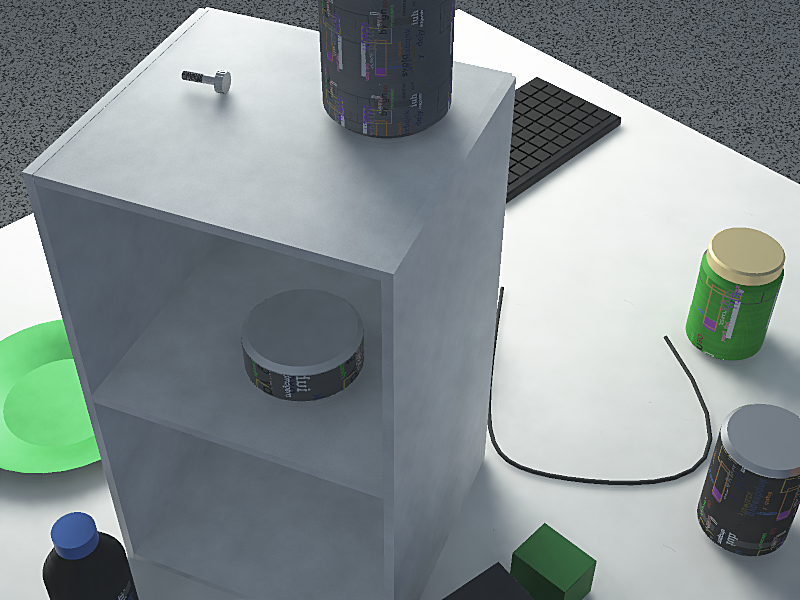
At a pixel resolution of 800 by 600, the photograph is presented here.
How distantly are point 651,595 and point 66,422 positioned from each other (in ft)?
1.727

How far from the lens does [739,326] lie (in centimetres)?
105.2

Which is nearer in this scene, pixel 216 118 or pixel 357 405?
pixel 216 118

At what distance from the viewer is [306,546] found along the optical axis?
0.927m

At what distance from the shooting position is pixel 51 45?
3050 millimetres

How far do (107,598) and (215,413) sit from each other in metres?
0.153

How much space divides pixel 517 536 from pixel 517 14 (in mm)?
2453

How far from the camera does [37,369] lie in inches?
42.29

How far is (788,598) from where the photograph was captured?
0.901 meters

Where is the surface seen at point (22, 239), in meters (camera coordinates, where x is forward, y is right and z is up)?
(1.218, -0.401, 0.064)

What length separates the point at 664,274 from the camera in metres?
1.180

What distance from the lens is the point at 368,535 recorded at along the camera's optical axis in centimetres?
93.5

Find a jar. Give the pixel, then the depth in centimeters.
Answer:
(735, 293), 102.7 centimeters

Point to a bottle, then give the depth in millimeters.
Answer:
(86, 563), 783 millimeters

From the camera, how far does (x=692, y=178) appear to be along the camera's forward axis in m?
1.300

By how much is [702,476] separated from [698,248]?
30.8 centimetres

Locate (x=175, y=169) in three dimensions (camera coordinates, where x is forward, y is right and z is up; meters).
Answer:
(0.668, -0.131, 0.076)

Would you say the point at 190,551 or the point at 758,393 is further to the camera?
the point at 758,393

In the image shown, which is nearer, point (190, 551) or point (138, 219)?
point (138, 219)
